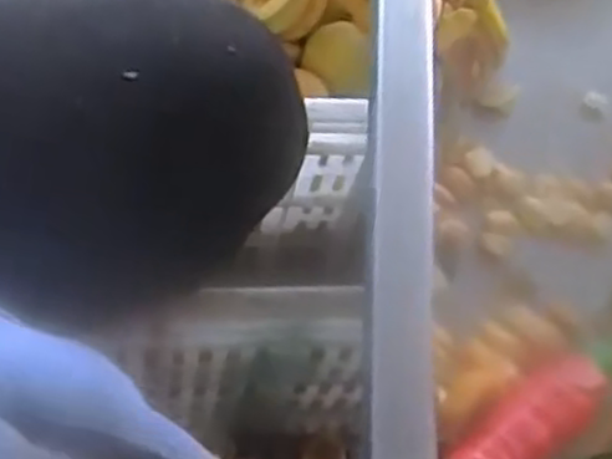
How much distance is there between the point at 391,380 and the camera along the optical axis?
0.30 m

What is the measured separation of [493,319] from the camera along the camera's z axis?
1.227 feet

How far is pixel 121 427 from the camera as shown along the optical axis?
223 millimetres

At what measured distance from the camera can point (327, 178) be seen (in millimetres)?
665

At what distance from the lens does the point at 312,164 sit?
646 mm

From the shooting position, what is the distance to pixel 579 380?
34.4cm

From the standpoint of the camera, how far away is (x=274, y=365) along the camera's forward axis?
0.57 meters

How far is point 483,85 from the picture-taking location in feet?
1.39

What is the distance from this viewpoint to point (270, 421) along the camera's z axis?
0.73 meters
